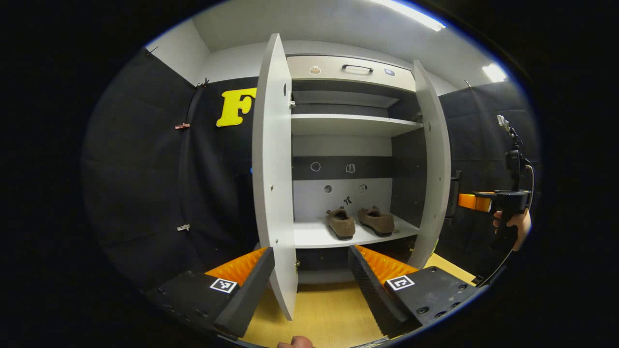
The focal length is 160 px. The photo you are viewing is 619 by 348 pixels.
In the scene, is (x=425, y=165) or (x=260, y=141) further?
(x=425, y=165)

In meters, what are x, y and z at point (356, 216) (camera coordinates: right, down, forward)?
(0.228, 0.222, 0.700)

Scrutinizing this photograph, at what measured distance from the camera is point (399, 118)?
0.58 meters

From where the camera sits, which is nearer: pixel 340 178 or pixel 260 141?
pixel 260 141

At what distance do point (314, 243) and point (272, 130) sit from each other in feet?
1.31

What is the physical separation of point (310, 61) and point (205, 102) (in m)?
0.84

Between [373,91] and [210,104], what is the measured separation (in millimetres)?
1015

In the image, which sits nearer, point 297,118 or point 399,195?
point 297,118

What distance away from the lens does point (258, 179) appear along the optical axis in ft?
0.60

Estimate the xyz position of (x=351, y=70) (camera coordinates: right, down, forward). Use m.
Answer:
(0.148, -0.424, 0.410)

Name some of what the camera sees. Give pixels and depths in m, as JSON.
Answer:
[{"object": "shoe cabinet", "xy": [350, 79], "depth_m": 0.418}]

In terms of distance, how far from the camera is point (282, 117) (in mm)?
300

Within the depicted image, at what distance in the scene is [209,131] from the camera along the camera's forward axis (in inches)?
32.20

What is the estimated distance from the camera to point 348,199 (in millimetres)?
719

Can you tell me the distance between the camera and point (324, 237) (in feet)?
1.60

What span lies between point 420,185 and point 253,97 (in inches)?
43.97

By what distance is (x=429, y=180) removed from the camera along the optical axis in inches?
16.55

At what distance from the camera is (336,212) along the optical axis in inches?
24.28
